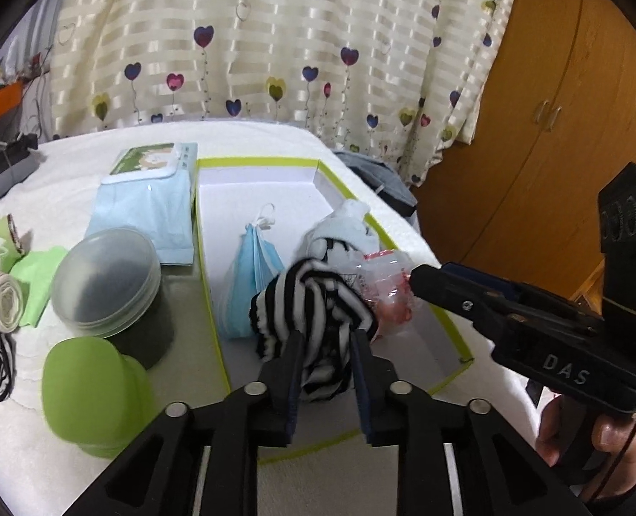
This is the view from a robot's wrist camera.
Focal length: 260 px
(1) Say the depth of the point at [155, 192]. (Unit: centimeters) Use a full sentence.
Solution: From where the picture was taken, the point at [155, 192] is about 15.3 centimeters away.
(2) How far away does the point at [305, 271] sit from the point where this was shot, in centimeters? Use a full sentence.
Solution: The distance between the lens and the point at [305, 271] is 13.8 centimeters.
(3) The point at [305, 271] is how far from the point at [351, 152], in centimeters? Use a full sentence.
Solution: Measured point to point, the point at [351, 152] and the point at [305, 271] are 65.3 centimeters apart.
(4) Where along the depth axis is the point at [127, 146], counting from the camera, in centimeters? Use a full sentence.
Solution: In this image, the depth of the point at [127, 146] is roughly 31.6 centimeters.
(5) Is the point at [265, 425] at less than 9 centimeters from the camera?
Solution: Yep.
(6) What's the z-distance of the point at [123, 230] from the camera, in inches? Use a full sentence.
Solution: Measured from the camera, the point at [123, 230] is 4.8 inches away.
